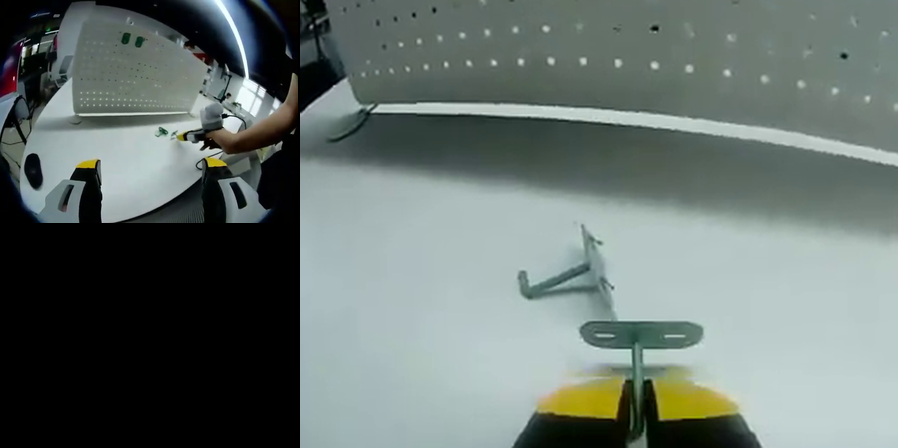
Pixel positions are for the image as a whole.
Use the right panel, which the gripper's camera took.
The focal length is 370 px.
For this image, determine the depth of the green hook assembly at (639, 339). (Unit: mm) approximately 133 mm
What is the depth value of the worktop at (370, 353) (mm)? approximately 154 mm
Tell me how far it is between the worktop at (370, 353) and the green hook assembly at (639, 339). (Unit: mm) approximately 137 mm
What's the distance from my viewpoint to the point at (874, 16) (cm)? approximately 15.2 cm
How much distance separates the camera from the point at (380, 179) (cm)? approximately 25.7 cm
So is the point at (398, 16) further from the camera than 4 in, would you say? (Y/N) Y
